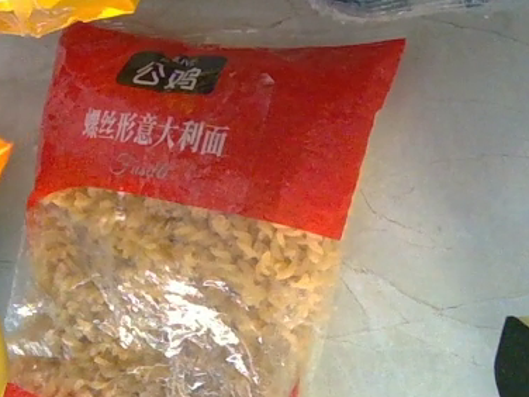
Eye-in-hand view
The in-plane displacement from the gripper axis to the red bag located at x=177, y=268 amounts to 3 cm to the left and 8 cm down.
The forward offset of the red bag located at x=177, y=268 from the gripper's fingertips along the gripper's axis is 11 cm.
